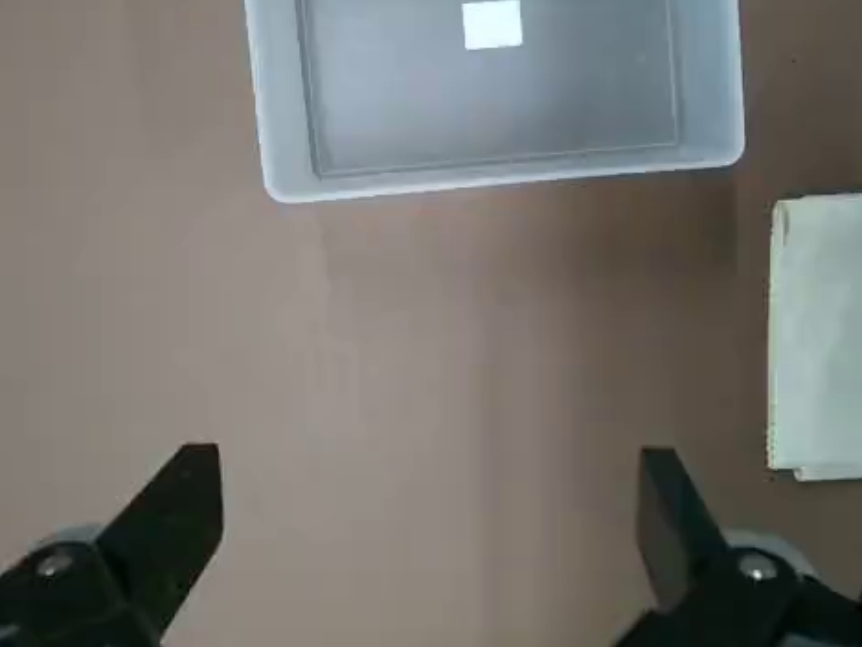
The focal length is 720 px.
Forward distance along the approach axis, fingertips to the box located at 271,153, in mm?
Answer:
335
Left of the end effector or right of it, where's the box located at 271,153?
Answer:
left
